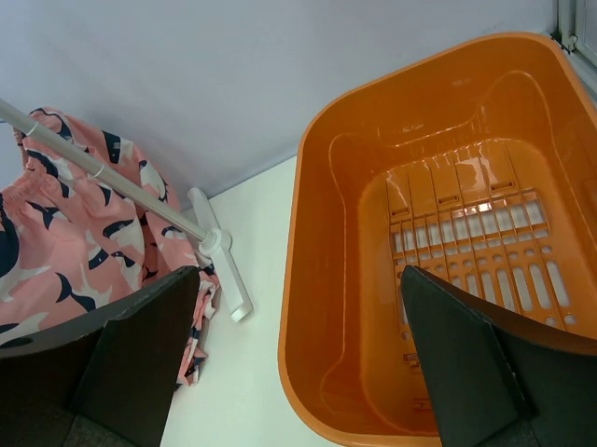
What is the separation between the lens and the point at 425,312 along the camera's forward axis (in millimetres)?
124

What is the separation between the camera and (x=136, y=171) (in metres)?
0.664

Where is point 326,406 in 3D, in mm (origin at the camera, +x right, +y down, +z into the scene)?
(20, 149, 302)

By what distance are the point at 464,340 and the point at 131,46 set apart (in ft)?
2.071

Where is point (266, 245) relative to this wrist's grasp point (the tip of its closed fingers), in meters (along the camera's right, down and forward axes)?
(-0.060, 0.012, 0.484)

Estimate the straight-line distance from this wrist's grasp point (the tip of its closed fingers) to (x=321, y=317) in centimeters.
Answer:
23.7

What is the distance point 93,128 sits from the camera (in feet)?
2.002

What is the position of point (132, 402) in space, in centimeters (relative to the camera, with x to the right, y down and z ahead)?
(-4.4, 4.6, 9.5)

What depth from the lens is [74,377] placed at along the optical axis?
71mm

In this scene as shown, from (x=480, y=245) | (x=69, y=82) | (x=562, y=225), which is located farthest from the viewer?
(x=69, y=82)

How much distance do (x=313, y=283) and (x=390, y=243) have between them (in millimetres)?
158

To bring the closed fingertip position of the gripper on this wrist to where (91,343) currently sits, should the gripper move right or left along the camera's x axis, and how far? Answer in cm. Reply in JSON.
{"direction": "left", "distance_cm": 4.3}

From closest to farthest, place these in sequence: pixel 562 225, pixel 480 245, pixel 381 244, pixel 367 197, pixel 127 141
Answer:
pixel 562 225, pixel 480 245, pixel 381 244, pixel 367 197, pixel 127 141

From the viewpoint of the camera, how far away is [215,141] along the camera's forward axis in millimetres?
709

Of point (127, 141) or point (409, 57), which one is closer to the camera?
point (409, 57)

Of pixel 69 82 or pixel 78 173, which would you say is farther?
pixel 69 82

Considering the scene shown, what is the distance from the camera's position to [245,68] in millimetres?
597

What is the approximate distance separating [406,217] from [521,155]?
0.158 meters

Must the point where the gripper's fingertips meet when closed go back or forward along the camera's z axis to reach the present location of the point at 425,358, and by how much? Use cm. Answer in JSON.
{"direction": "back", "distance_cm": 2.4}

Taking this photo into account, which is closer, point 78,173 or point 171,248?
point 78,173

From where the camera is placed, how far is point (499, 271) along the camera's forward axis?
0.403 m

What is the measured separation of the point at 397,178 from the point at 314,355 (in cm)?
29.6

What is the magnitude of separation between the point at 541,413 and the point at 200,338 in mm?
594

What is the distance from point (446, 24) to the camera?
0.564 m

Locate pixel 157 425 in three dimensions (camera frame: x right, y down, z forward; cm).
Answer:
(-4.4, 6.0, 11.0)

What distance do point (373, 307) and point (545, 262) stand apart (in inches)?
7.62

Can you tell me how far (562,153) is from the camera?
1.227 ft
